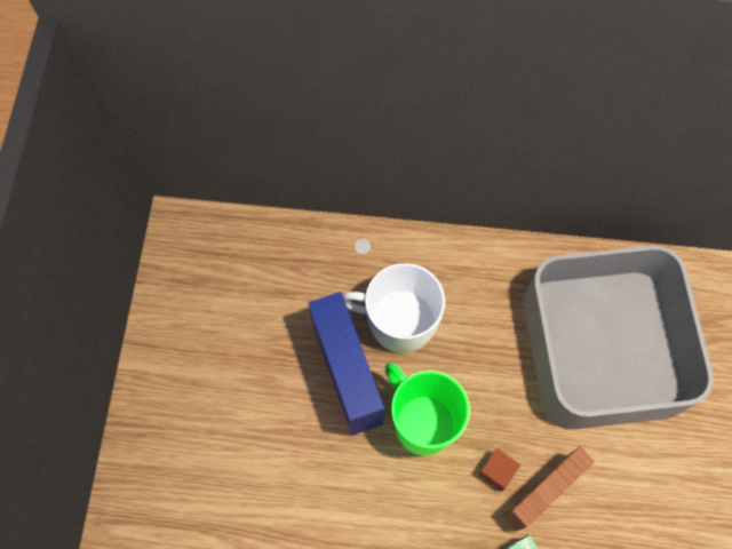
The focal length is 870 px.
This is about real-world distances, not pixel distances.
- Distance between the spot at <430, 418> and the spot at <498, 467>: 0.106 metres
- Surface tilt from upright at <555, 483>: 90 degrees
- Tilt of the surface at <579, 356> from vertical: 90 degrees
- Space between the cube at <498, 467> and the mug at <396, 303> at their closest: 0.158 metres
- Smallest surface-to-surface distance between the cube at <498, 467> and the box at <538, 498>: 0.022 metres
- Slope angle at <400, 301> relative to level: 0 degrees
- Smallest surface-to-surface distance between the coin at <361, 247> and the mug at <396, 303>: 0.066 metres
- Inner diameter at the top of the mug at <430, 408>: 0.085 metres
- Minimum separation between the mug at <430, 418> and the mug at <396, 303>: 0.028 metres
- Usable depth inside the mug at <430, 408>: 0.102 metres
